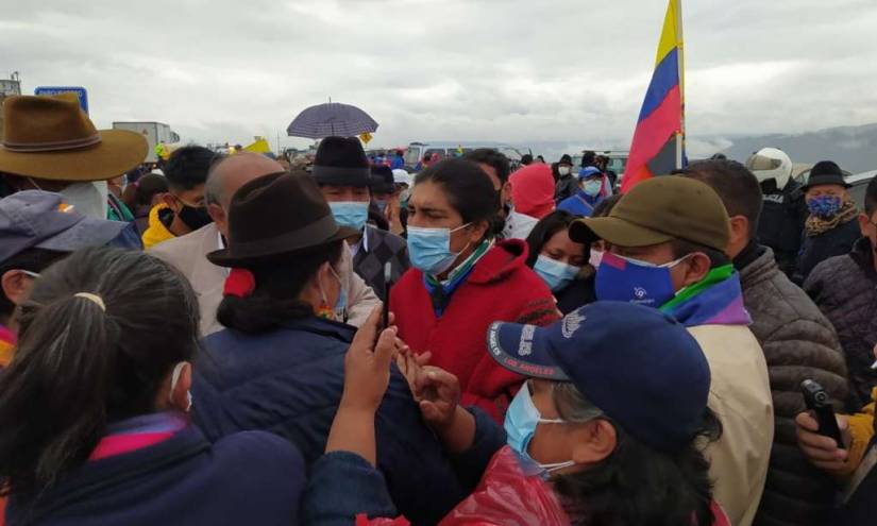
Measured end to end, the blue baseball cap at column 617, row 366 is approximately 282mm.
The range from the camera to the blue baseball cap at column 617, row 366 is 979mm.
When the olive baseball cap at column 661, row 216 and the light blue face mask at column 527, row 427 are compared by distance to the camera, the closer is the light blue face mask.
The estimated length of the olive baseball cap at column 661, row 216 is 284mm.
